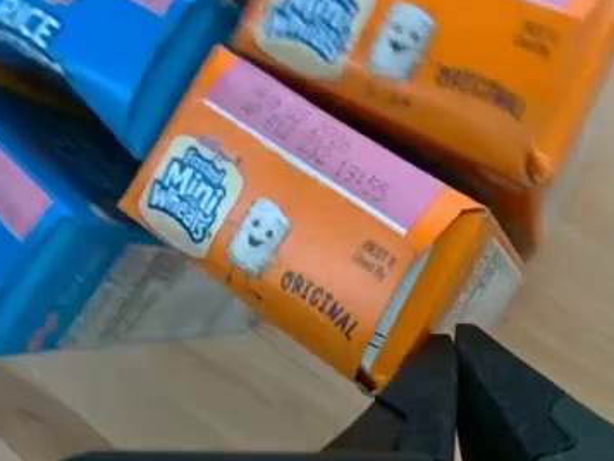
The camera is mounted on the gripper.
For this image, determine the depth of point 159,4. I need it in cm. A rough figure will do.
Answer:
It's roughly 12 cm from the lens.
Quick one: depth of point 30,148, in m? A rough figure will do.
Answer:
It's roughly 0.15 m from the lens.
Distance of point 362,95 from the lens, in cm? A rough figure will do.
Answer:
Somewhere near 11 cm.
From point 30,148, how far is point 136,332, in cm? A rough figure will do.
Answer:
Looks like 6 cm.
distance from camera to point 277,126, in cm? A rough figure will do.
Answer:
I'd estimate 11 cm.
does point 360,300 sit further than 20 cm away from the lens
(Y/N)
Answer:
N.
